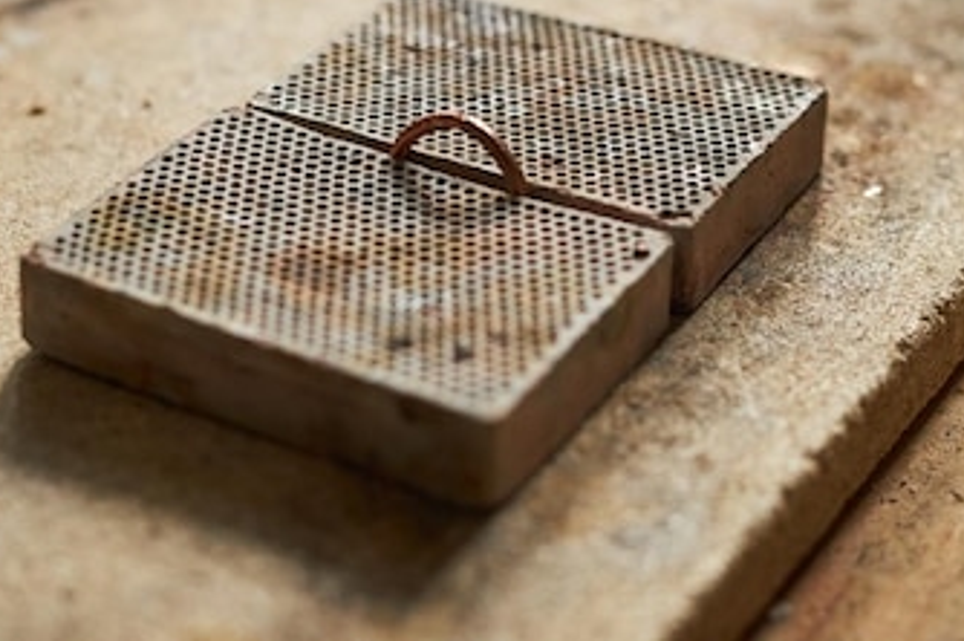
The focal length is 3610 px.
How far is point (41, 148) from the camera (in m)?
0.663
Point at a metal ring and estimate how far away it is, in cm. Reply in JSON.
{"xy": [480, 137], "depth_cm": 61.3}
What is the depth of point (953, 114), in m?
0.688
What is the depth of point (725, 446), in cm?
58.3
